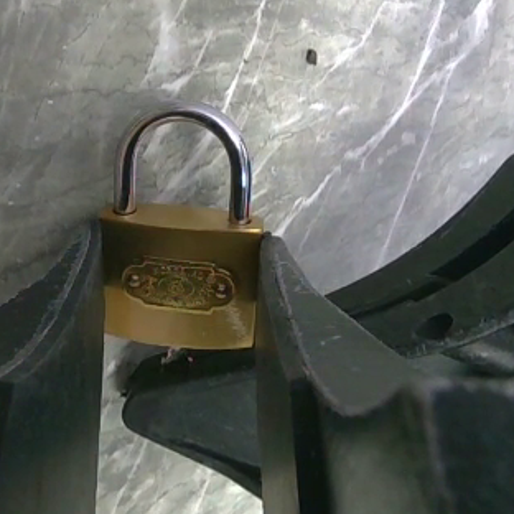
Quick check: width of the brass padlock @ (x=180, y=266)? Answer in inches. roughly 1.4 in
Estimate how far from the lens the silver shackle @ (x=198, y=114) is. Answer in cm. 14.4 cm, roughly.
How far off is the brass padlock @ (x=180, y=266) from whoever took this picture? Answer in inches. About 5.8 in from the camera.
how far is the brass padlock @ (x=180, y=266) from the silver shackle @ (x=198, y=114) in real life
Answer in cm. Looks like 3.4 cm.
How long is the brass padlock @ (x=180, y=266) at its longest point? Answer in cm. Looks like 5.7 cm.
